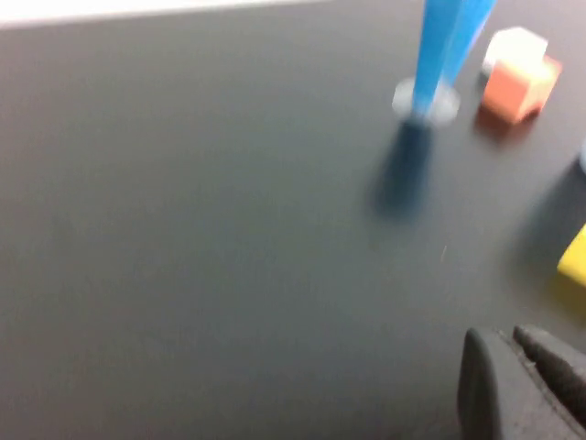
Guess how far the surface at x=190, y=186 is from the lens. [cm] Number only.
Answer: 35.9
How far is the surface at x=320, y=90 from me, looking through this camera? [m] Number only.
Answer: 0.467
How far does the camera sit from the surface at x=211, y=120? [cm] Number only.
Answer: 41.8
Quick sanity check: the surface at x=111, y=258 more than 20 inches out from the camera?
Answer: No.
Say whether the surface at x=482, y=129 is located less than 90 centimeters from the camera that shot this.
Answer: Yes.
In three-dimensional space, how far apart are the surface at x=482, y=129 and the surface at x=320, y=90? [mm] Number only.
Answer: 135
